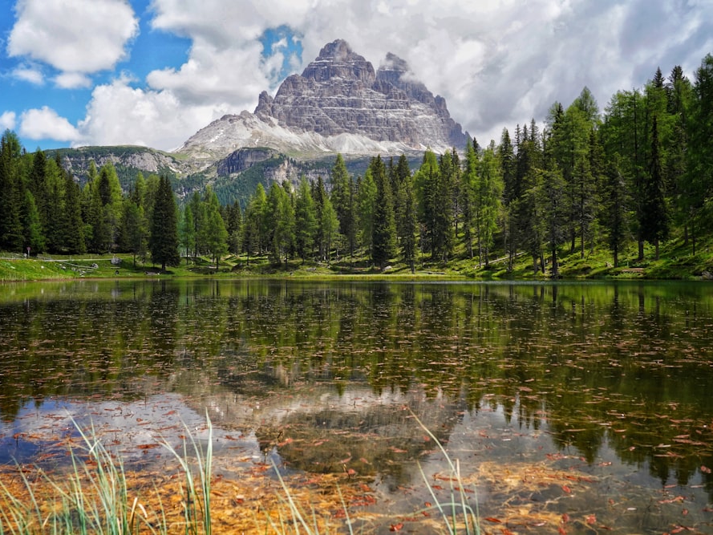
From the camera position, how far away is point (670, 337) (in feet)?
57.6

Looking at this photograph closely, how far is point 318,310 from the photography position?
2861 centimetres

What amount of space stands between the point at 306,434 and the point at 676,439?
246 inches

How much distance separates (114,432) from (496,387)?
8.30 metres

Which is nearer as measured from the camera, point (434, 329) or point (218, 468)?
point (218, 468)

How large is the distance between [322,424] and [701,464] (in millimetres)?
5983

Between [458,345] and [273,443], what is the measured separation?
33.7 feet

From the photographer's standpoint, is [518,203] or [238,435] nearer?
[238,435]

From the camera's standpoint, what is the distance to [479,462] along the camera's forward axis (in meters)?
7.08

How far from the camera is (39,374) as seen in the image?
1268 centimetres

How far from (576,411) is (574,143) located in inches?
2781

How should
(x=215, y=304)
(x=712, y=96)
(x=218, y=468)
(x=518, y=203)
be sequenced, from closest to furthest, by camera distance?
(x=218, y=468) → (x=215, y=304) → (x=712, y=96) → (x=518, y=203)

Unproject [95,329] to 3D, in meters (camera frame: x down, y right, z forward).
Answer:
(2.79, -11.75, 20.77)

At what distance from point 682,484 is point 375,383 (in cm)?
661

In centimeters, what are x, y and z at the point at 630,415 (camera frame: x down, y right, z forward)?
(287, 529, 917)

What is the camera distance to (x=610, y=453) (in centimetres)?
739

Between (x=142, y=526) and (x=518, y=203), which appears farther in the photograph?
(x=518, y=203)

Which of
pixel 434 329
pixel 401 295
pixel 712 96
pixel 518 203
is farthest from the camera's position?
pixel 518 203

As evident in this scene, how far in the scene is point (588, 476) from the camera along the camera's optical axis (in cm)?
659

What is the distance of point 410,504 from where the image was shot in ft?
19.3

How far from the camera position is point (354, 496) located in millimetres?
6044

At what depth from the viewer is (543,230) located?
61.5 m

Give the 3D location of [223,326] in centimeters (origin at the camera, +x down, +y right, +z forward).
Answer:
(281, -629, 2193)
